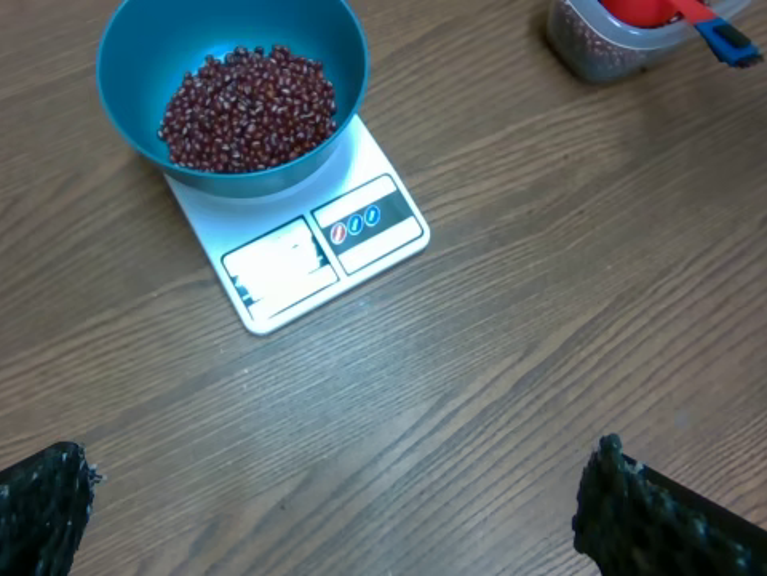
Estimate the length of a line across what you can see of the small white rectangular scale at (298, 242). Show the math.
True span ≈ 15.2 cm
Edges: (210, 259), (391, 163)
Apparent span = √((391 - 210)² + (259 - 163)²) = 205 px
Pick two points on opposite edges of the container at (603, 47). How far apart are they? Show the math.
True span ≈ 9.4 cm
Edges: (547, 30), (662, 57)
Apparent span = √((662 - 547)² + (57 - 30)²) = 118 px
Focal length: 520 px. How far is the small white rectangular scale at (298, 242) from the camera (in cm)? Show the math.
Distance from the camera = focal length × true span / apparent span = 520 × 15.2 / 205 = 38.6 cm
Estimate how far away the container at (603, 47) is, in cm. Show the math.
Distance from the camera = focal length × true span / apparent span = 520 × 9.4 / 118 = 41.4 cm
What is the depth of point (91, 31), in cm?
44.7
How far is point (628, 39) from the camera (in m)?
0.382
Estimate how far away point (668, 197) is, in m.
0.421
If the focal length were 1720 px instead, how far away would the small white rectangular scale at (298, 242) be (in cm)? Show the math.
Distance from the camera = focal length × true span / apparent span = 1720 × 15.2 / 205 = 127.5 cm
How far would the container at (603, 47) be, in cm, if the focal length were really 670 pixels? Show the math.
Distance from the camera = focal length × true span / apparent span = 670 × 9.4 / 118 = 53.4 cm
